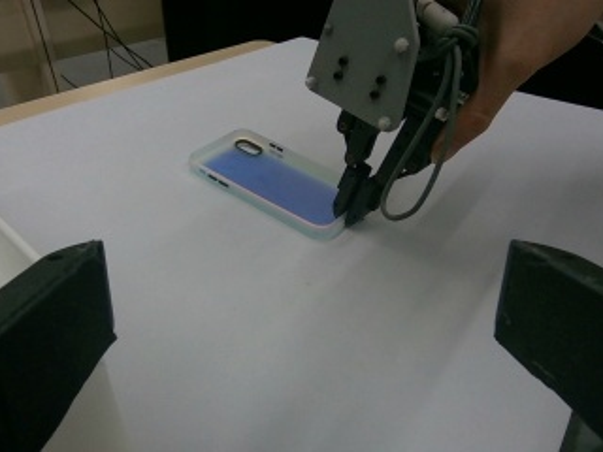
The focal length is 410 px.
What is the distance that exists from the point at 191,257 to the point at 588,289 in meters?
0.232

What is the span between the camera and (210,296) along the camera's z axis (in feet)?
0.802

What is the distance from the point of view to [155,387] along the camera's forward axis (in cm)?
19.5

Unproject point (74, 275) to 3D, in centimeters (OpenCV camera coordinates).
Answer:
(-4.3, 0.9, 7.4)

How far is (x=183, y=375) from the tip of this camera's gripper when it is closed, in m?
0.127

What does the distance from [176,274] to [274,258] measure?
0.214ft

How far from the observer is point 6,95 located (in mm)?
1459

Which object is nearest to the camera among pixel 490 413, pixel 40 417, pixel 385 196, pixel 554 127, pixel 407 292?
pixel 40 417

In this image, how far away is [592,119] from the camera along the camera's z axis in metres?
0.507

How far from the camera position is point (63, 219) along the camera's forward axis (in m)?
0.285

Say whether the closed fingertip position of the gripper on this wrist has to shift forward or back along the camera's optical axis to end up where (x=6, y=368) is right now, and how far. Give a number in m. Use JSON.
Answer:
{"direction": "back", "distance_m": 0.057}

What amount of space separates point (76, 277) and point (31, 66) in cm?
182.1

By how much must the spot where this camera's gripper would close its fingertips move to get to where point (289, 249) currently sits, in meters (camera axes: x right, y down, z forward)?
(-0.010, 0.009, 0.171)

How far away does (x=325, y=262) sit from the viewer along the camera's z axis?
0.278 m

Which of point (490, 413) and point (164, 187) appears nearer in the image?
point (490, 413)

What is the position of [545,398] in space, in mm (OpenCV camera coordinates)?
(123, 87, 215)

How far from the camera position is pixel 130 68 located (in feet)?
5.724

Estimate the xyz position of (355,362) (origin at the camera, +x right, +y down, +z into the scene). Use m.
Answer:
(0.028, 0.072, 0.219)

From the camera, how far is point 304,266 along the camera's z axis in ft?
0.899

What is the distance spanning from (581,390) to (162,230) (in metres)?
0.261

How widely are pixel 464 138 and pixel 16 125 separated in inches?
16.37

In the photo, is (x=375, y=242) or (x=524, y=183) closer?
(x=375, y=242)

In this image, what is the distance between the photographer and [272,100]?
489mm

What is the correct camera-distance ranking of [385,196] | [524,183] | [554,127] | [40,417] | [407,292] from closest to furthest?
1. [40,417]
2. [407,292]
3. [385,196]
4. [524,183]
5. [554,127]

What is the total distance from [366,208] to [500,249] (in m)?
0.102

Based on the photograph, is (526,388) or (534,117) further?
(534,117)

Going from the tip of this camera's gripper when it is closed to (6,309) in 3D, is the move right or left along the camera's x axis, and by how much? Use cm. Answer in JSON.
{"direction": "left", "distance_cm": 4.7}
